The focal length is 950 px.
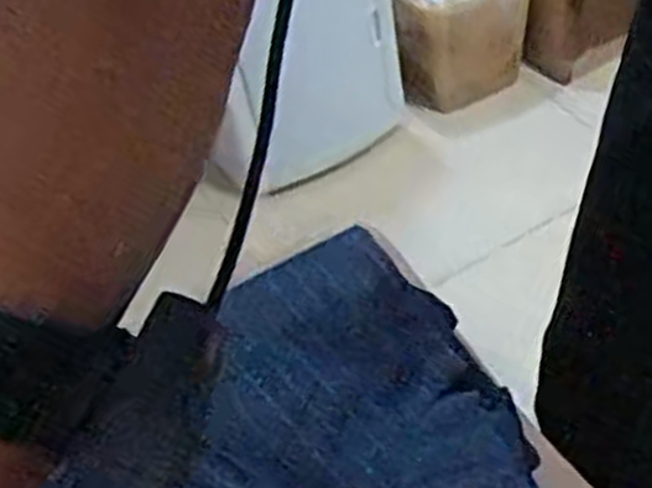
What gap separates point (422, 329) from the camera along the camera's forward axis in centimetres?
60.8

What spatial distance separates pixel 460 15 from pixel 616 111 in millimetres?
1045

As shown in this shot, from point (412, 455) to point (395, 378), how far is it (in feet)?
0.16

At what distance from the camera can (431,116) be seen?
170.3 cm

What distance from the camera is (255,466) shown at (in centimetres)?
55.0

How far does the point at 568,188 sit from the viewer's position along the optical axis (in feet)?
5.49

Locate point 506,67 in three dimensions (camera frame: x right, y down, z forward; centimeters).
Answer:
(33.6, -33.0, 174.4)

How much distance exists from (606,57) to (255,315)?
135.2 centimetres

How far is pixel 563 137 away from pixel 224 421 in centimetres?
127.8

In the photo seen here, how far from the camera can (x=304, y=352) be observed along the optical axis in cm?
58.5

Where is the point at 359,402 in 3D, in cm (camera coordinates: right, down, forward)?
(2.2, 9.4, 57.9)

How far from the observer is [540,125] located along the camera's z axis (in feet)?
5.61

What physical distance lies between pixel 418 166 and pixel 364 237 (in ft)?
3.43

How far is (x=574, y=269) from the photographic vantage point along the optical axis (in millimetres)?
692

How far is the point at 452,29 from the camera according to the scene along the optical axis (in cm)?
164.0

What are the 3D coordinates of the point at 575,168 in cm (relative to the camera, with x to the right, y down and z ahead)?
(45.4, -13.7, 168.7)

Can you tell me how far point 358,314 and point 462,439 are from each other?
0.10 meters

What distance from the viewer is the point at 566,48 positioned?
67.27 inches
